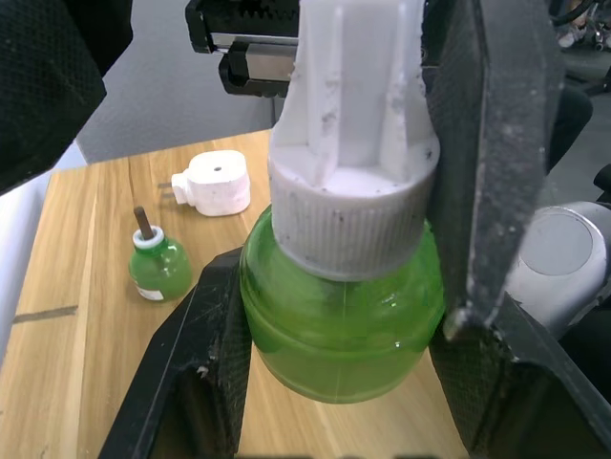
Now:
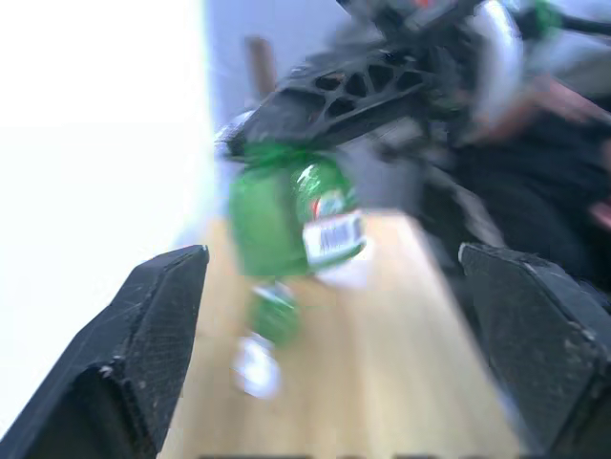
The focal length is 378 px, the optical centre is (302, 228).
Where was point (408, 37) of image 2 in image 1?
out of view
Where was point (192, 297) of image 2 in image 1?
on the gripper
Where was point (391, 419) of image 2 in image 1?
hidden
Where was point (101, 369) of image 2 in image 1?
on the gripper
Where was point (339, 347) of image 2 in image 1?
hidden
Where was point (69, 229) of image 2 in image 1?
out of view
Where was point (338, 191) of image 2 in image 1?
moved
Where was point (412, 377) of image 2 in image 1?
hidden
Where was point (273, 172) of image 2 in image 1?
moved
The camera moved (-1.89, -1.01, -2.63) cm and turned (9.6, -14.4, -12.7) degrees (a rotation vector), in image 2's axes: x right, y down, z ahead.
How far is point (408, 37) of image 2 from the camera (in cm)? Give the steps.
Same point in image 1: out of view, so can't triangulate
Depth ≈ 12.6 cm
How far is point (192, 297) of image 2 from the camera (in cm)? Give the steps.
Same point in image 1: it moves with the camera, so can't triangulate
Depth ≈ 8.7 cm
